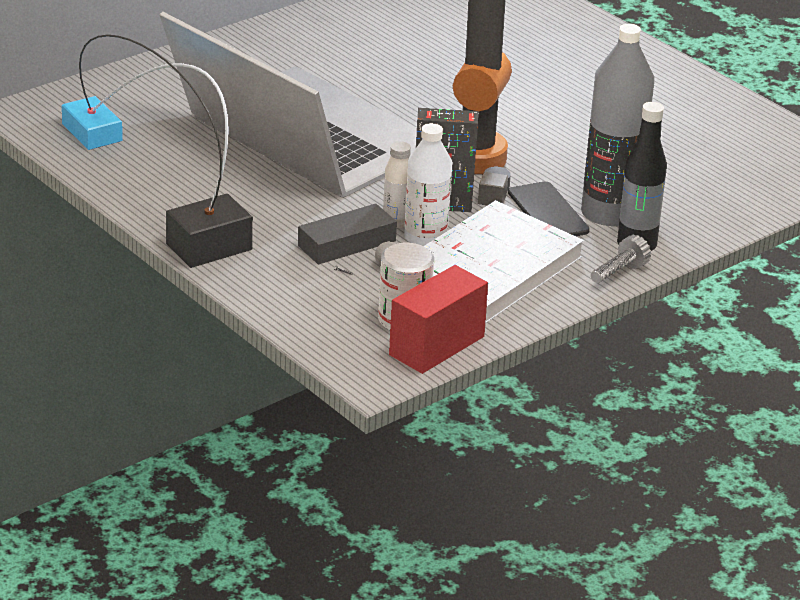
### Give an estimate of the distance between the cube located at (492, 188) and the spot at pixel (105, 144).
0.62 metres

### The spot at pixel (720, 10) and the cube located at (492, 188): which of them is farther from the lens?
The spot at pixel (720, 10)

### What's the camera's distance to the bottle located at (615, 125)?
3.47 metres

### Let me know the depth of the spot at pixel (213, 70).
3.62 metres

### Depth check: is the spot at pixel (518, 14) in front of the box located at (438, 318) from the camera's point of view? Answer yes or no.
No

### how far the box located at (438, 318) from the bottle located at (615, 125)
0.47 metres

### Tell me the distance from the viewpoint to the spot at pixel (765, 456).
4.52 metres

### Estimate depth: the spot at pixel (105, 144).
3.69 metres

